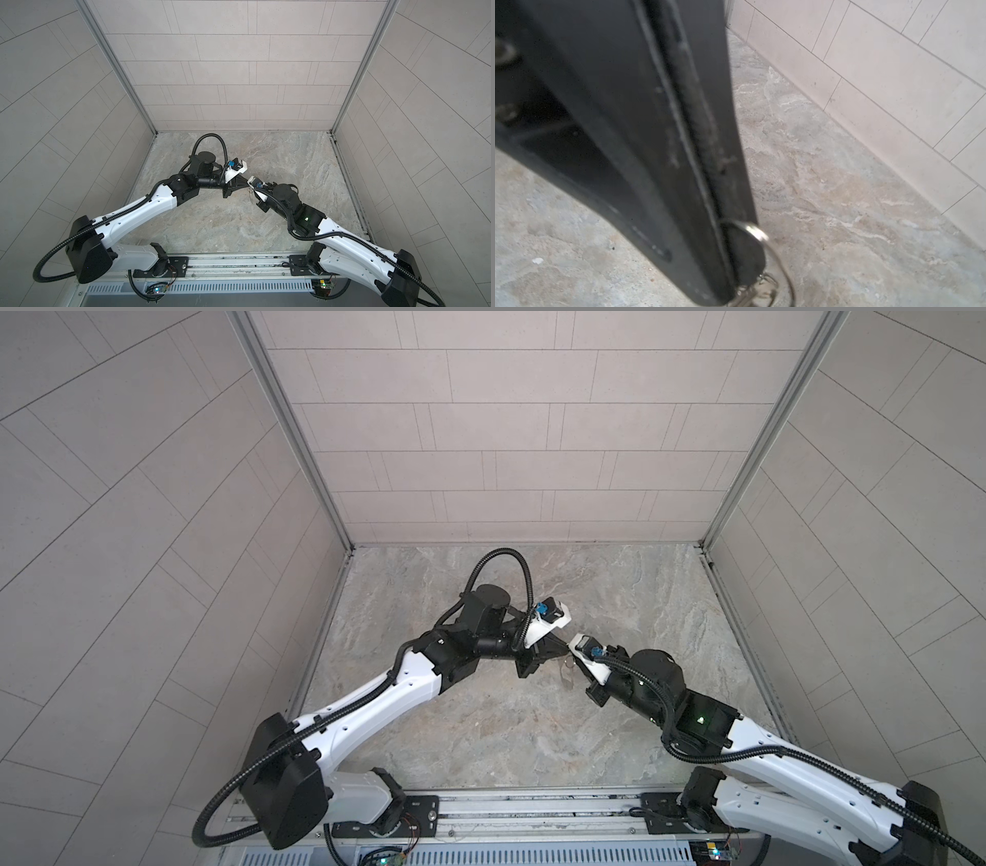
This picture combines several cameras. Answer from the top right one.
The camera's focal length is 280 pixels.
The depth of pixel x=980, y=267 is 43.7 cm.
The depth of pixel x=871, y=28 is 56.2 cm.
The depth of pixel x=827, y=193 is 46.7 cm.
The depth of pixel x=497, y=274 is 27.6 cm.
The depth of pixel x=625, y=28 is 4.5 cm.
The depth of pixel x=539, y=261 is 29.2 cm.
